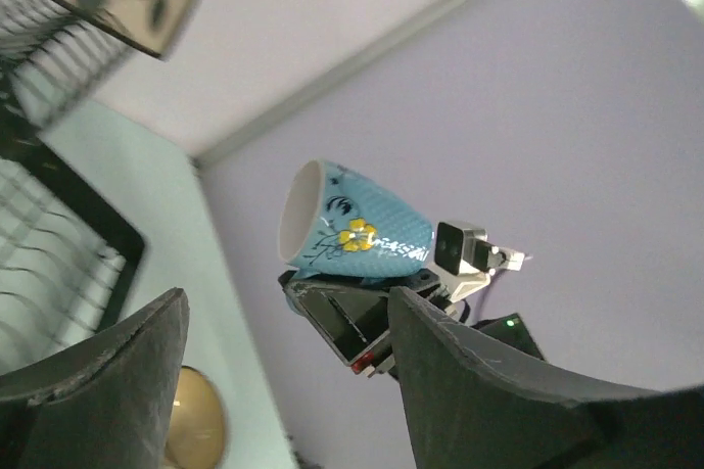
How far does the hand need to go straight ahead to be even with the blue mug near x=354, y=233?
Approx. 11.5 centimeters.
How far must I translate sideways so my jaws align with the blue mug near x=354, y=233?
4.3 centimeters right.
